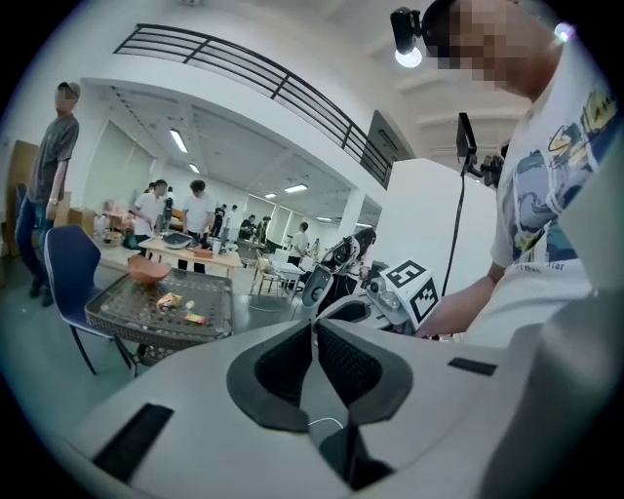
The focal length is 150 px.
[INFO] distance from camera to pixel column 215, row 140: 258.8 centimeters.
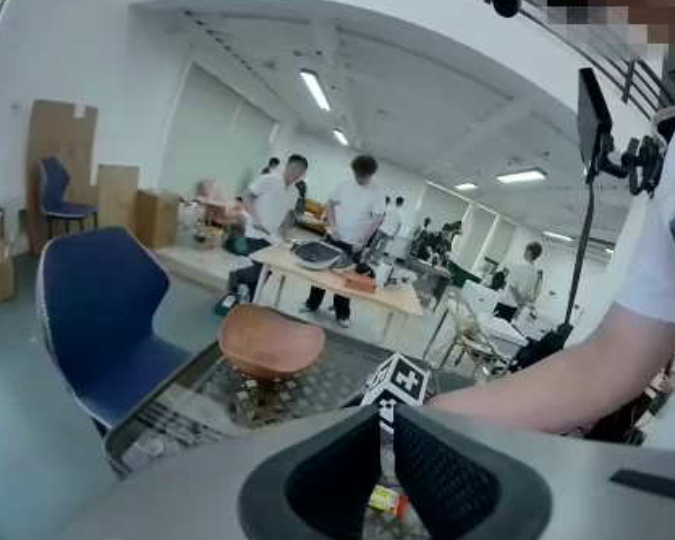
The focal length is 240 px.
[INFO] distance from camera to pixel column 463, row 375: 197.9 centimeters.
